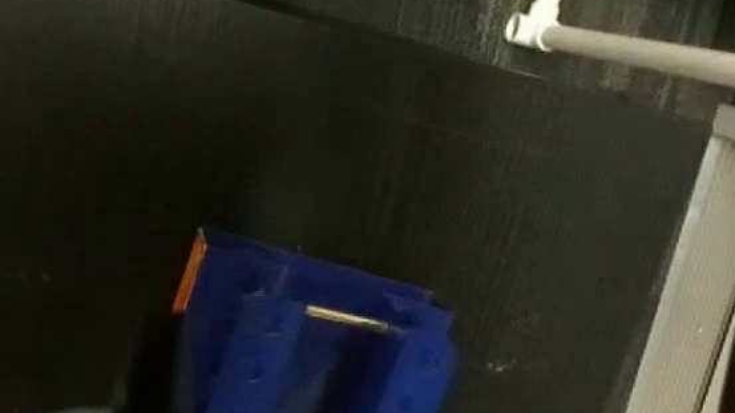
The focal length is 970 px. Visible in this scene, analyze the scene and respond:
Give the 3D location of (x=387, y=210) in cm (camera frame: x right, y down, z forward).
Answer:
(1.0, 0.3, 51.9)

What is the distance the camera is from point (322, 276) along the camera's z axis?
464 millimetres

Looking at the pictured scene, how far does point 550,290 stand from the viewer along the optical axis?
54.7 cm

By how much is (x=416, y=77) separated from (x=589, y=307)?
16.4cm

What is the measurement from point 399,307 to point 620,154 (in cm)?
15.4

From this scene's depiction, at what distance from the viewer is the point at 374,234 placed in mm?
519

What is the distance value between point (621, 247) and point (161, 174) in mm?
254

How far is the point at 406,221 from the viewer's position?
0.52 m

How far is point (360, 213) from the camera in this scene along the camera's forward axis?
51.6 centimetres

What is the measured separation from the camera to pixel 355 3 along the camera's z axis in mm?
1406

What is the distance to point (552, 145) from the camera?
0.53m

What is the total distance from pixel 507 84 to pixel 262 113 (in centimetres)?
12.7

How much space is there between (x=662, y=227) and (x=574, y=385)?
101mm

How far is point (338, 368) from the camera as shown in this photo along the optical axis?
19.08 inches

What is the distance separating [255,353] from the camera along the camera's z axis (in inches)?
16.75

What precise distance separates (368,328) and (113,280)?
0.436ft

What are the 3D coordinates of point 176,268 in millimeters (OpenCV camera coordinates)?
(-98, 32, 494)

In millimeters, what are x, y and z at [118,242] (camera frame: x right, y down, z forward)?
(-126, 18, 488)
